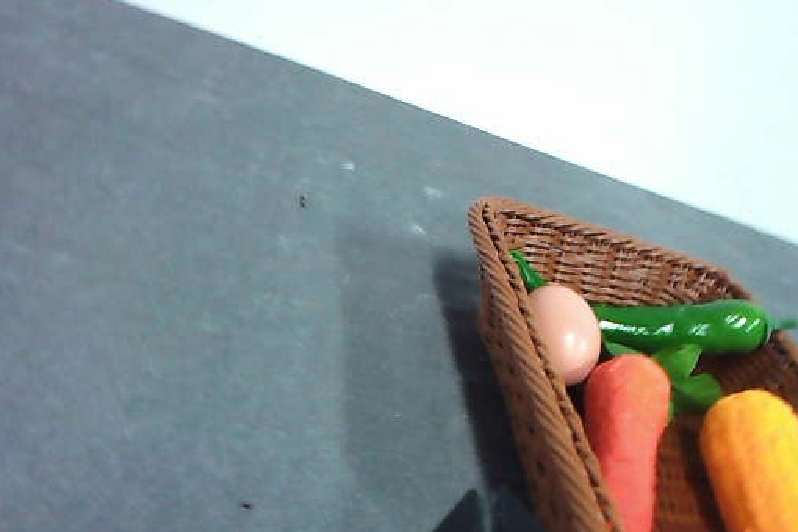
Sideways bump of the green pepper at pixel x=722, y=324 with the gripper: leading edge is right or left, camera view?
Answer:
right
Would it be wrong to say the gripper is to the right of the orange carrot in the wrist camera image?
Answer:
yes
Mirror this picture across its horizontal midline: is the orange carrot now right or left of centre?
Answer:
right
